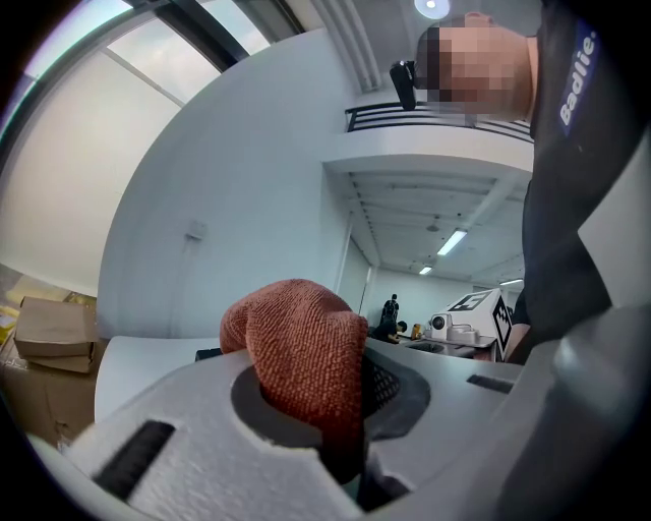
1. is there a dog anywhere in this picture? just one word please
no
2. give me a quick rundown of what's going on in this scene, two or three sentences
a gripper is holding a bunched-up, reddish-brown textured cloth in a bright room with white walls. a person in dark clothing stands on the right, and there are cardboard boxes on the left. in the background there's some white equipment under ceiling lights, and a balcony railing above.
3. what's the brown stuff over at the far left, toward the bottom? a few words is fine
cardboard boxes
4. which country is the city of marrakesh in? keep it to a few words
morocco
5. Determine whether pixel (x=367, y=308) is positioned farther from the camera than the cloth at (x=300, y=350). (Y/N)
Y.
